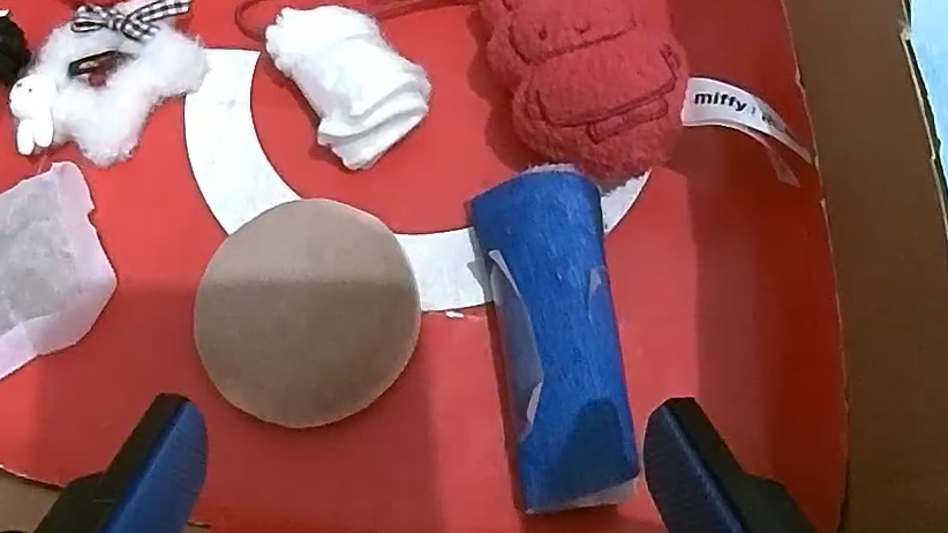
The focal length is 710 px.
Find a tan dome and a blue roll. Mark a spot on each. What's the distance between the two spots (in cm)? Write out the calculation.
Tan dome: pixel (307, 309), depth ≈ 16.0 cm
Blue roll: pixel (555, 339), depth ≈ 14.3 cm
Offset across the image ≈ 5.4 cm
Depth offset = 16.0 - 14.3 = 1.7 cm
Total distance = sqrt(offset across the image^2 + depth offset^2) = sqrt(5.4^2 + 1.7^2) = 5.7 cm
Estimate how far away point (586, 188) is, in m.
0.159
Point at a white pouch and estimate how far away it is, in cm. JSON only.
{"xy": [22, 279], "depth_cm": 16.0}
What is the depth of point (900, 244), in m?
0.103
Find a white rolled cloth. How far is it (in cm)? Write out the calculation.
Position in the image: (352, 85)
Edge pixels: (310, 106), (383, 34)
Apparent size = sqrt((383 - 310)^2 + (106 - 34)^2) = 103 px
Actual size ≈ 2.7 cm
Depth = focal length * actual size / apparent size = 710 * 2.7 / 103 = 18.6 cm
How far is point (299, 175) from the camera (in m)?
0.184
